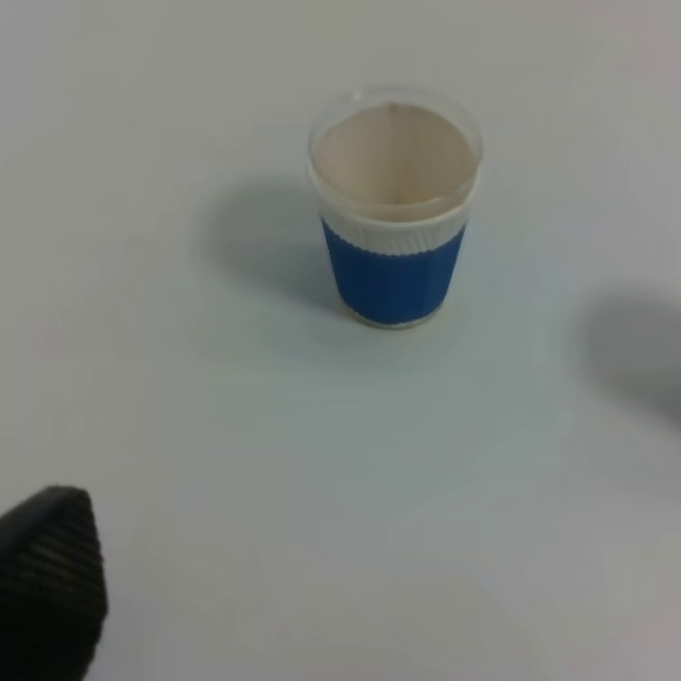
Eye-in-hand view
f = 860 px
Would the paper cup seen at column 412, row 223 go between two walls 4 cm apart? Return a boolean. False
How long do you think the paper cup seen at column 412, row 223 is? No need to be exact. 11 cm.
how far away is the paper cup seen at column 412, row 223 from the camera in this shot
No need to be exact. Approximately 35 cm.
